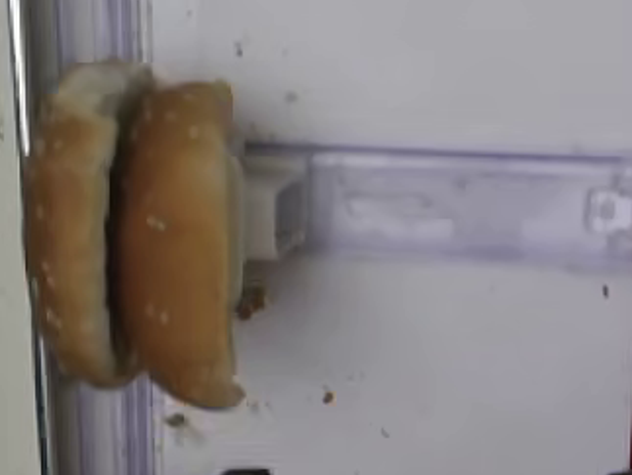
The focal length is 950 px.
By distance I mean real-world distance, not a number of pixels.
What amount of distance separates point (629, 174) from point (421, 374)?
0.089 meters

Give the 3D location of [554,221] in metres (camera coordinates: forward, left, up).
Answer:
(0.284, -0.072, 0.005)

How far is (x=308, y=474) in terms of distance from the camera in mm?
312

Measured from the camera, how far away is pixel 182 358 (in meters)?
0.218

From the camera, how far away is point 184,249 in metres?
0.212

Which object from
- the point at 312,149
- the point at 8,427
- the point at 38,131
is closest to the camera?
the point at 38,131

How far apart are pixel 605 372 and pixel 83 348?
159 millimetres

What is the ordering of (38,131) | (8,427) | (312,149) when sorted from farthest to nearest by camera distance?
(8,427) > (312,149) > (38,131)

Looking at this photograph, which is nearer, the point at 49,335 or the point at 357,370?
the point at 49,335

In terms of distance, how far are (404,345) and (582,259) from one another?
0.203 ft

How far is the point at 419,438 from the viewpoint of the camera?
11.96 inches

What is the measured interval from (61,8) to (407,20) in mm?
101

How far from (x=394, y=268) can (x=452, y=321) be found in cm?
2.5

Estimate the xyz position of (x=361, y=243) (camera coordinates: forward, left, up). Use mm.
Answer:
(295, -14, -2)

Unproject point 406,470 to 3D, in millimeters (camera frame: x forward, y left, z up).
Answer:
(306, -29, -76)

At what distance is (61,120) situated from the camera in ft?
0.707

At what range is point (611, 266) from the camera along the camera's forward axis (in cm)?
28.4

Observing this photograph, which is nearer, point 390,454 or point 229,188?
point 229,188

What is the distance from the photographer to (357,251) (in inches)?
11.63

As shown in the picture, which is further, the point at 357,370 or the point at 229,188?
the point at 357,370

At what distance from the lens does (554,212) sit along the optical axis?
28.3cm

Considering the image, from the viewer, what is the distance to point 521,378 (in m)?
0.295
